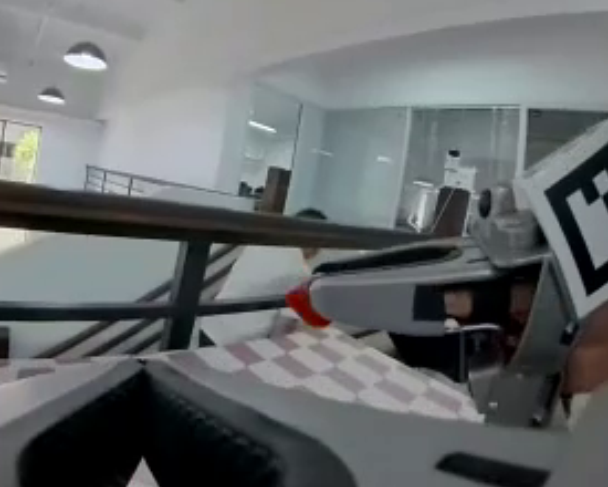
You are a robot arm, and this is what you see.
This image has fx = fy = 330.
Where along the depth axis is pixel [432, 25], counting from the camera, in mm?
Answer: The depth is 1562 millimeters.
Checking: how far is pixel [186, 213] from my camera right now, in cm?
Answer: Looks like 49.8 centimeters.
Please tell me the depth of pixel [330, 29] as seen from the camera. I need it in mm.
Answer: Roughly 1894 millimeters from the viewpoint.
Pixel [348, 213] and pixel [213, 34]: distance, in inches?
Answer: It comes to 82.5 inches.
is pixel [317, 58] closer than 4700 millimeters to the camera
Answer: Yes.
